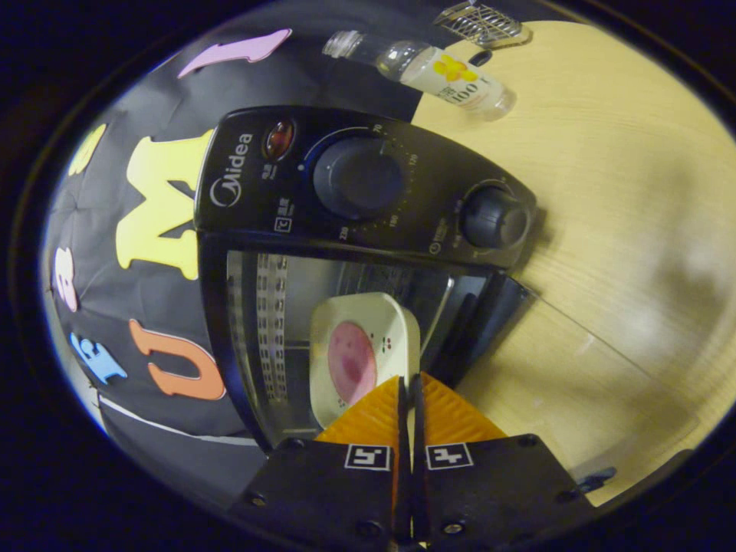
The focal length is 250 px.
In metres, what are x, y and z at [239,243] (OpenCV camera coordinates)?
(-0.055, -0.016, 0.093)

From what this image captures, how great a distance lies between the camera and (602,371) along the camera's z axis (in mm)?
82

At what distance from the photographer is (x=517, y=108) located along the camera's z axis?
15.0 centimetres

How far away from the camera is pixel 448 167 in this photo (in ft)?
0.335

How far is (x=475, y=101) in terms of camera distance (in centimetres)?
16.4

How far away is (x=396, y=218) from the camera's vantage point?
0.107 m

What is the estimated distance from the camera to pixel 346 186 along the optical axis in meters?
0.088

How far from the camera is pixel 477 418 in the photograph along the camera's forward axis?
0.267 feet

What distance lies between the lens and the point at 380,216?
0.103 meters

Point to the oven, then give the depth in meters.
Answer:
(343, 245), 0.107 meters

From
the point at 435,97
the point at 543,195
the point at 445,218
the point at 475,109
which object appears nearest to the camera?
the point at 445,218

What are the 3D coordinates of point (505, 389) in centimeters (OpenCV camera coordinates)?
(10.4, 10.1, 15.1)

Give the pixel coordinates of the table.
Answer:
[642,192]

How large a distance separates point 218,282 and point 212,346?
0.043 meters

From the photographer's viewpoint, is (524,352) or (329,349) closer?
(524,352)

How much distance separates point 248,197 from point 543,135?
213 millimetres

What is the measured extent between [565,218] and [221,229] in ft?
0.640

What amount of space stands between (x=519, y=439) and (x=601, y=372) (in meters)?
0.089

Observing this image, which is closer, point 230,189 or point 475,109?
point 230,189
